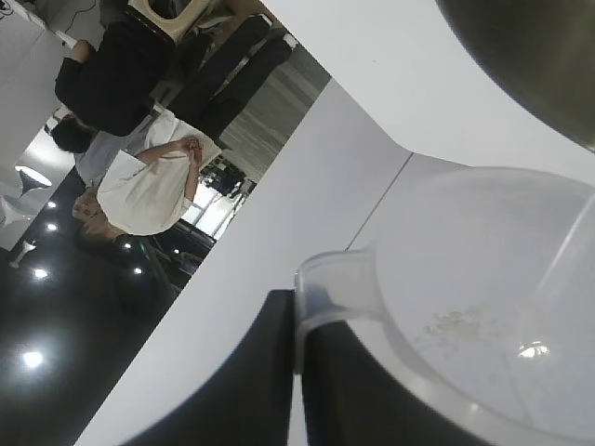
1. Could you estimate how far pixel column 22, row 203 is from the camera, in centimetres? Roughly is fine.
353
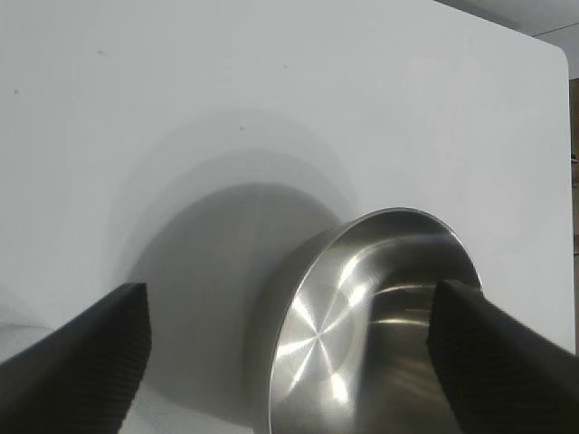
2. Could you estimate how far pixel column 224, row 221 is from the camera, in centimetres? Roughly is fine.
34
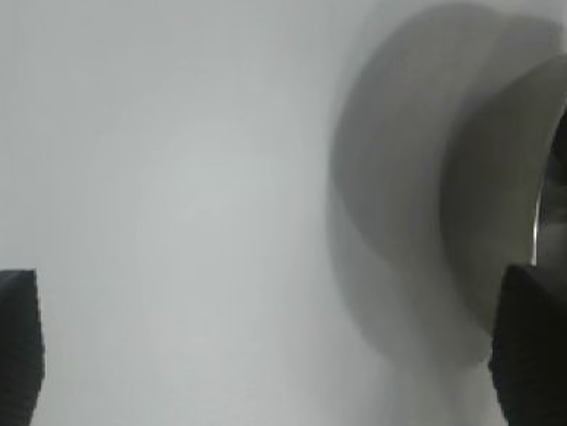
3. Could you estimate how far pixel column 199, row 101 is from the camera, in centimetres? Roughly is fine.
34
